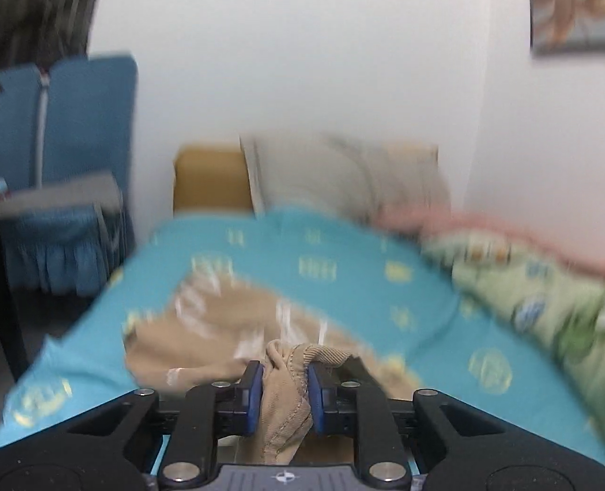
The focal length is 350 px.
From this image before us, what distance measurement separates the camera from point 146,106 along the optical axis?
1078 millimetres

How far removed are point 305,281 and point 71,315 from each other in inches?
35.55

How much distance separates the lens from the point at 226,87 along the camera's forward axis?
1.09m

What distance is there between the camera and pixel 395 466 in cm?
5.7

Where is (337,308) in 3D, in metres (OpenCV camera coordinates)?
(0.055, 0.097, 0.535)

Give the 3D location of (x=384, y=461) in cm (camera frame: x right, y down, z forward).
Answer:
(1.7, 4.2, 5.9)

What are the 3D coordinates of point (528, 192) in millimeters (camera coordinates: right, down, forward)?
(736, -193, 968)

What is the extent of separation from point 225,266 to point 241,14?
0.94 m

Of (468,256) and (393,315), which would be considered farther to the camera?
(468,256)

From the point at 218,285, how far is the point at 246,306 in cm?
4.0

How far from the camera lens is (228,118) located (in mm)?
1125

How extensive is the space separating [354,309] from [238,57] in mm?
958

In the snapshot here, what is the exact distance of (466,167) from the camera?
50.26 inches

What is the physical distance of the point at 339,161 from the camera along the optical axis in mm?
1024

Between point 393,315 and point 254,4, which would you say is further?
point 254,4

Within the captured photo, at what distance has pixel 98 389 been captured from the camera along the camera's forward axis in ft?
0.93

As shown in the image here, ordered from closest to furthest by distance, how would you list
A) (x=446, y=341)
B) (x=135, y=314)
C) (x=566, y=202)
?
(x=135, y=314), (x=446, y=341), (x=566, y=202)

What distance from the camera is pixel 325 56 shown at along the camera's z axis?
43.21 inches

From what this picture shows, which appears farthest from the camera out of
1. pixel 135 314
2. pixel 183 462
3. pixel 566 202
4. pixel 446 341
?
pixel 566 202

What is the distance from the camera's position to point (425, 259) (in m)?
0.82

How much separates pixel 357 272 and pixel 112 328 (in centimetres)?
46.9

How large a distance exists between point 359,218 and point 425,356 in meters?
0.61

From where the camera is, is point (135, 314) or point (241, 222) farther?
point (241, 222)
